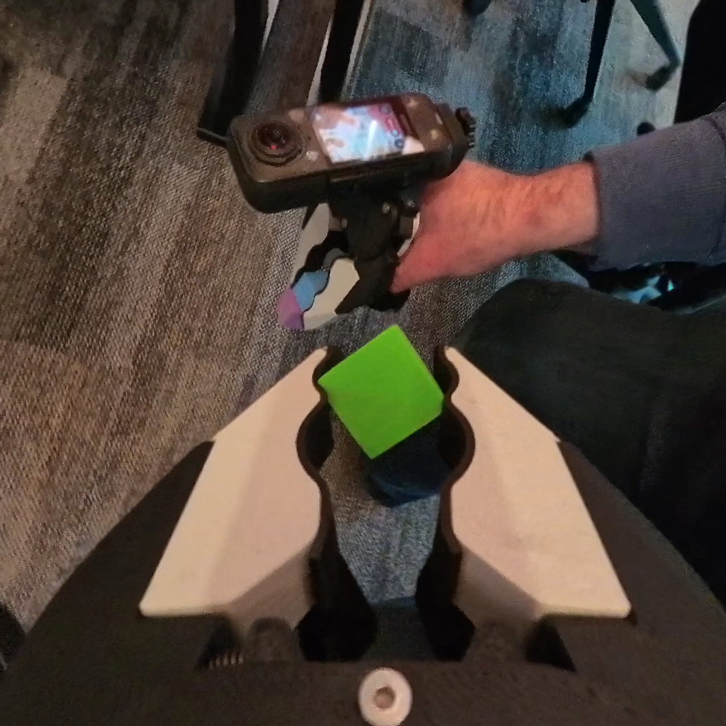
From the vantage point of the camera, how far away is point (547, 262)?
1105mm

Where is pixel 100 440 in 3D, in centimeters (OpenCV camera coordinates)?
(-45.4, 14.2, 77.7)

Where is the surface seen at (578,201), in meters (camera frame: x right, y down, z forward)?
(0.134, -0.098, 0.269)

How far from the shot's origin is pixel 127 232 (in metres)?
0.863

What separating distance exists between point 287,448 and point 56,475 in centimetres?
84.4

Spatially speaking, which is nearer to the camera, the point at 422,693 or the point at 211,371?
the point at 422,693

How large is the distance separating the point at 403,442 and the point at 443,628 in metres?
0.313

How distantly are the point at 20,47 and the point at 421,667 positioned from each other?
1.205m

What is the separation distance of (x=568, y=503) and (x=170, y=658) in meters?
0.067

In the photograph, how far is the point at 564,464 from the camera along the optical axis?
0.273 feet

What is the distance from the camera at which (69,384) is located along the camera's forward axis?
0.785 metres

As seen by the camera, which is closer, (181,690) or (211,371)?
(181,690)

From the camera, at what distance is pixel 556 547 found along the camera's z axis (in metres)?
0.066

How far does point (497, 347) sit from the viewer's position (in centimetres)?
51.0

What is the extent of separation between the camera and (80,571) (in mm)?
67

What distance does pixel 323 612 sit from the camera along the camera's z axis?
33.1 centimetres

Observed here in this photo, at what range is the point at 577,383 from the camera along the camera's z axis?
43.1 centimetres

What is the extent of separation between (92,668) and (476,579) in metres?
0.053

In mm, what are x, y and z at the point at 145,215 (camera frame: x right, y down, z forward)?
(-408, -272, 879)

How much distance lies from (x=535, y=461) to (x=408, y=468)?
54.3cm
